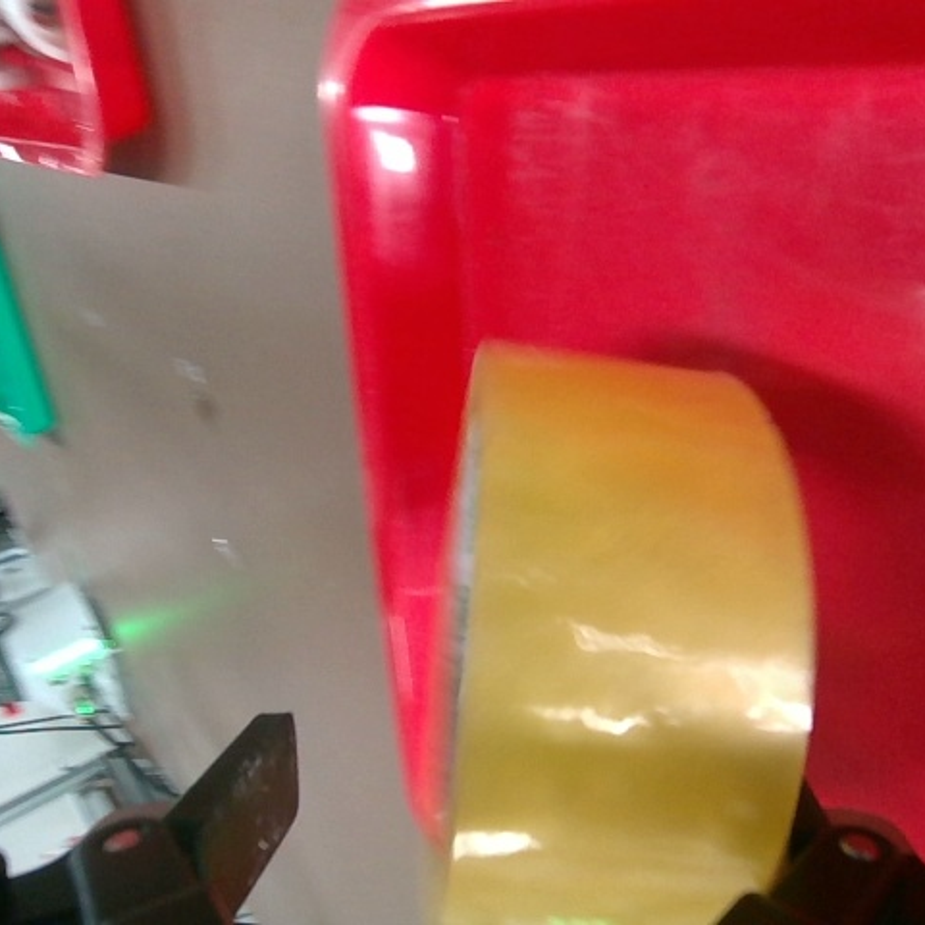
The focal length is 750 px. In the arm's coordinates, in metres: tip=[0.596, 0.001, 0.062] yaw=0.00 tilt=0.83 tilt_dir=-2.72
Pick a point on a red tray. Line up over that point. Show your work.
Red tray: pixel (898, 212)
Going straight down, the gripper lands at: (691, 615)
Error right in the image: about 0.039 m
Error up in the image: about 0.107 m
Image right, in the arm's axes = (cos(yaw), sin(yaw)) = (cos(0.00), sin(0.00)) = (1.000, 0.000)
Image up, in the arm's axes = (-sin(yaw), cos(yaw)) = (0.000, 1.000)
Move = error right * image right + error up * image up = 0.039 * (1.000, 0.000) + 0.107 * (0.000, 1.000) = (0.039, 0.107) m
New position = tip + move = (0.596, 0.001) + (0.039, 0.107) = (0.635, 0.108) m
Distance to move = sqrt(0.039^2 + 0.107^2) = 0.114 m
Lined up already (within 0.02 m)? 0.114 >= 0.02, so no
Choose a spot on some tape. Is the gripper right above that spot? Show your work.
Tape: pixel (633, 625)
Going straight down, the gripper lands at: (691, 615)
Error right in the image: about 0.041 m (measured in the arm's xy plane; from this camera angle, the point appears left of the landing spot)
Error up in the image: about 0.058 m
Image right, in the arm's axes = (cos(yaw), sin(yaw)) = (cos(0.00), sin(0.00)) = (1.000, 0.000)
Image up, in the arm's axes = (-sin(yaw), cos(yaw)) = (0.000, 1.000)
Move = error right * image right + error up * image up = 0.041 * (1.000, 0.000) + 0.058 * (0.000, 1.000) = (0.041, 0.058) m
New position = tip + move = (0.596, 0.001) + (0.041, 0.058) = (0.637, 0.059) m
Distance to move = sqrt(0.041^2 + 0.058^2) = 0.071 m
Lined up (within 0.02 m)? 0.071 >= 0.02, so no
